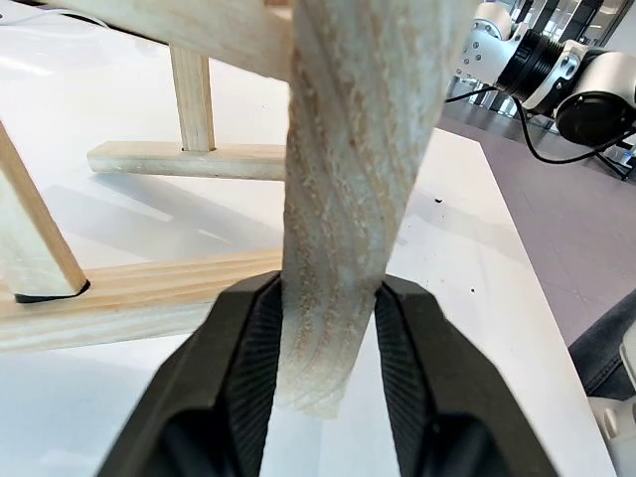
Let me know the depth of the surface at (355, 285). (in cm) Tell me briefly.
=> Depth: 8.7 centimetres.
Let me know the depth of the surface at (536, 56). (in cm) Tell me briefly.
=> Depth: 29.2 centimetres.
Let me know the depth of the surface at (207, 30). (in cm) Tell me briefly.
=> Depth: 8.6 centimetres.
